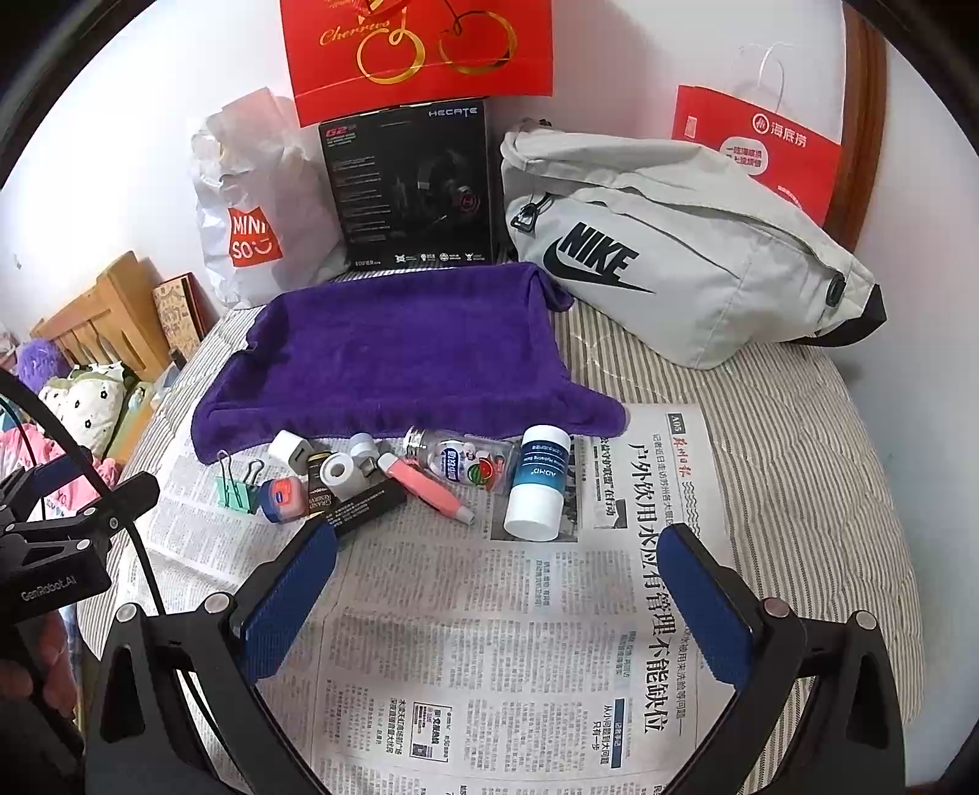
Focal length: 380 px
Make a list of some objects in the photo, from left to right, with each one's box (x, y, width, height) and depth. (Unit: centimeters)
newspaper: [140, 405, 592, 390]; 18.9 cm
purple towel: [192, 264, 434, 200]; 36.2 cm
white plastic bag: [192, 89, 153, 217]; 35.2 cm
green binder clip: [217, 450, 47, 64]; 25.7 cm
white power adapter: [268, 431, 45, 45]; 27.2 cm
black headphone box: [319, 99, 181, 171]; 39.1 cm
white tape roll: [320, 453, 49, 48]; 26.0 cm
pink tube: [378, 453, 96, 72]; 26.1 cm
clear plastic jar: [404, 427, 112, 66]; 25.7 cm
white Nike bag: [501, 124, 385, 245]; 26.9 cm
white and blue bottle: [504, 426, 67, 116]; 22.6 cm

